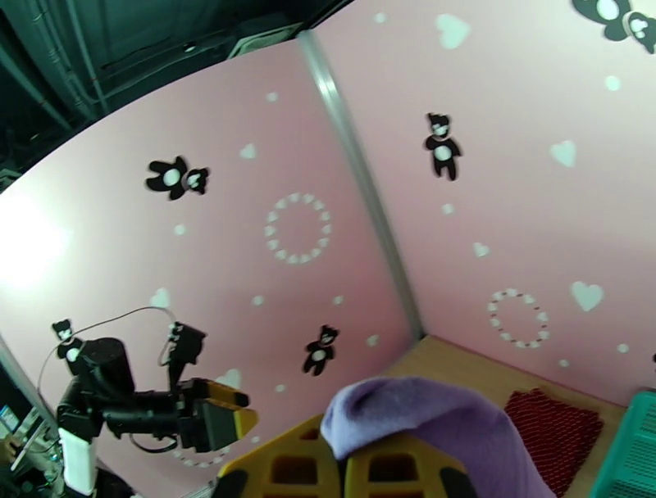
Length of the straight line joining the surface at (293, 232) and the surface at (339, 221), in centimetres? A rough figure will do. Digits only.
13
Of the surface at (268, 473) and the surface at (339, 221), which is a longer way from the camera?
surface at (339, 221)
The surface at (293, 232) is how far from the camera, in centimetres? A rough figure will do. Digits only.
83
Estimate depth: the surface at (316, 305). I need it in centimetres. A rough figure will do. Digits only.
88
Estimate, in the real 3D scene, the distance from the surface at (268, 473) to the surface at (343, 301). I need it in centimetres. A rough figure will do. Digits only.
87
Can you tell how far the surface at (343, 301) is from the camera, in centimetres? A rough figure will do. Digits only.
92
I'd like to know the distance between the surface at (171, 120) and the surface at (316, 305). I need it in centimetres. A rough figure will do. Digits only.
58
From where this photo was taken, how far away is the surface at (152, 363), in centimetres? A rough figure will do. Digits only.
69
